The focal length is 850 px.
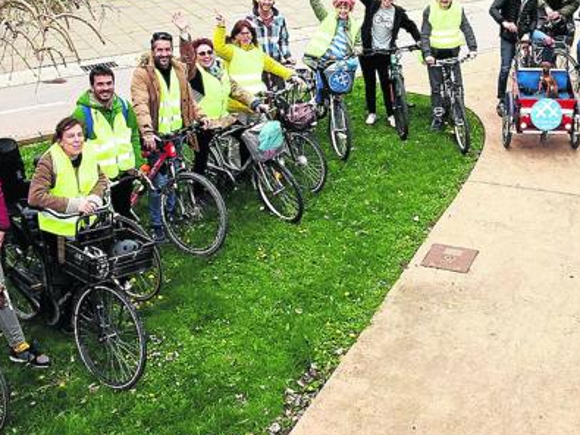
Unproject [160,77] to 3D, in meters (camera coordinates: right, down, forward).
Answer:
(-1.15, -1.25, 7.63)

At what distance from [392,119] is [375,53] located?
41.3 inches

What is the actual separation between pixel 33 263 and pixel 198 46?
2519mm

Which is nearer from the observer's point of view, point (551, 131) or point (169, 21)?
point (551, 131)

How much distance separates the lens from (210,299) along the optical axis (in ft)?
23.9

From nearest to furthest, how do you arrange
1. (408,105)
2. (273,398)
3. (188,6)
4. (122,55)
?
(273,398)
(408,105)
(122,55)
(188,6)

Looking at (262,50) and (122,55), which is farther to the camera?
(122,55)

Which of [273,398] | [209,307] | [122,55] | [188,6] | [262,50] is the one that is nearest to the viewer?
[273,398]

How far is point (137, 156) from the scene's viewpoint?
23.9 ft

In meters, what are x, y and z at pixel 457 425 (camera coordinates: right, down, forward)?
(1.11, 1.38, 5.63)

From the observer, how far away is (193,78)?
8065 mm

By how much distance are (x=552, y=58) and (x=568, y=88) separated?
4.43 ft

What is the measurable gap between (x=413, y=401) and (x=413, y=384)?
0.20 metres

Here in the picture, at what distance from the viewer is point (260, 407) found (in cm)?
592

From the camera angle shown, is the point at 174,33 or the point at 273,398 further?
the point at 174,33

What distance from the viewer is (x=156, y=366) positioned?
6439 millimetres

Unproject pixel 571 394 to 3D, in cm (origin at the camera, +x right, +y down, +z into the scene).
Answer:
(196, 123, 585)

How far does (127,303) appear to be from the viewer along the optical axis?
5.91m

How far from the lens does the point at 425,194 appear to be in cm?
898

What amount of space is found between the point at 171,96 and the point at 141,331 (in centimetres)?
254

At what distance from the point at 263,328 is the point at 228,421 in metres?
1.18

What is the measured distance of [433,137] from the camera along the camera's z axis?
10.4 metres

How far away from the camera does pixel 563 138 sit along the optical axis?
10289mm
